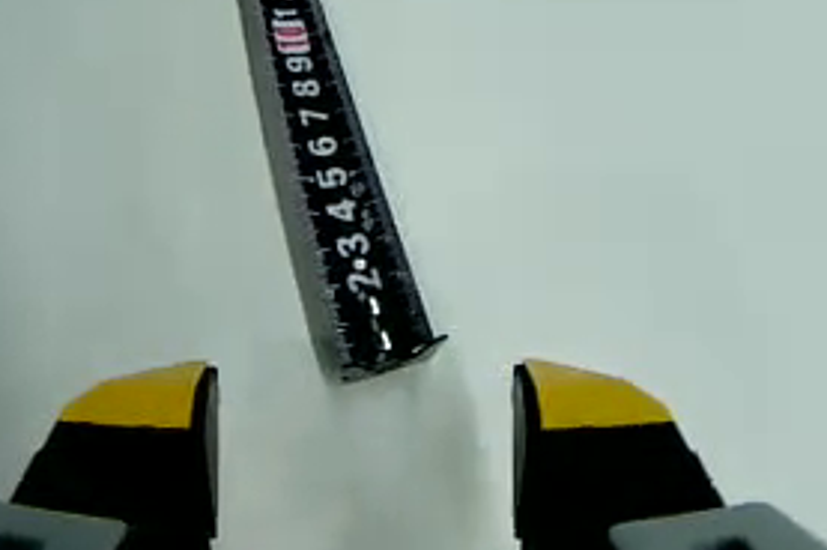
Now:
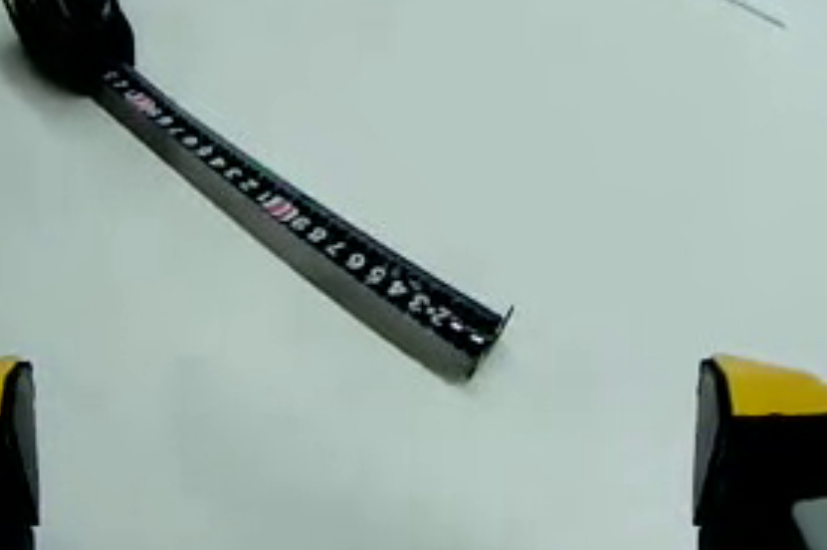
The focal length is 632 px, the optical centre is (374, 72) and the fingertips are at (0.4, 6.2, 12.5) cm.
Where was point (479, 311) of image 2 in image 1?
[412, 308]
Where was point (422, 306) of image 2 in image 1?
[353, 251]
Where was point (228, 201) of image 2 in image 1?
[246, 2]
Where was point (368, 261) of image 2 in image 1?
[337, 154]
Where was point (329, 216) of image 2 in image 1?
[337, 76]
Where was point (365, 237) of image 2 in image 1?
[357, 125]
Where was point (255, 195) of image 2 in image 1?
[274, 6]
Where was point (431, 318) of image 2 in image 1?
[350, 276]
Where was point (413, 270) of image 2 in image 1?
[378, 201]
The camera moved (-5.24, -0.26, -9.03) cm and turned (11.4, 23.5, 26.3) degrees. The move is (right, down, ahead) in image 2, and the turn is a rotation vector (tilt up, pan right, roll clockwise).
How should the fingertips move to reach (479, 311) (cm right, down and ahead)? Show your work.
In image 1: (412, 308)
Lens distortion: small
Corrected for the turn = (412, 308) rotated by (-11.4, -23.5, -26.3) degrees = (293, 485)
Disparity in x = 293 - 479 = -186 px
Pixels from centre = 293 - 374 = -81 px
Depth = (focal length × move right - pixels from centre × move ahead) / disparity = (632 × (-5.24) - (-81) × (-9.03)) / (-186) = (-3311.68 - 731.43) / (-186) = -4043.11 / (-186) = 21.7 cm
Right of the camera ≈ 3.8 cm
Down from the camera ≈ 8.7 cm
Offset = (right, down, depth) - fingertips = (3.8, 8.7, 21.7) - (0.4, 6.2, 12.5) = (3.4, 2.5, 9.2) cm
Between the fingers? no
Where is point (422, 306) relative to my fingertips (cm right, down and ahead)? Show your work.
In image 1: (353, 251)
Lens distortion: small
Corrected for the turn = (353, 251) rotated by (-11.4, -23.5, -26.3) degrees = (203, 468)
Disparity in x = 203 - 422 = -219 px
Pixels from centre = 203 - 374 = -171 px
Depth = (focal length × move right - pixels from centre × move ahead) / disparity = (632 × (-5.24) - (-171) × (-9.03)) / (-219) = (-3311.68 - 1544.13) / (-219) = -4855.81 / (-219) = 22.2 cm
Right of the camera ≈ 1.8 cm
Down from the camera ≈ 8.6 cm
Offset = (right, down, depth) - fingertips = (1.8, 8.6, 22.2) - (0.4, 6.2, 12.5) = (1.4, 2.4, 9.7) cm
Between the fingers? no
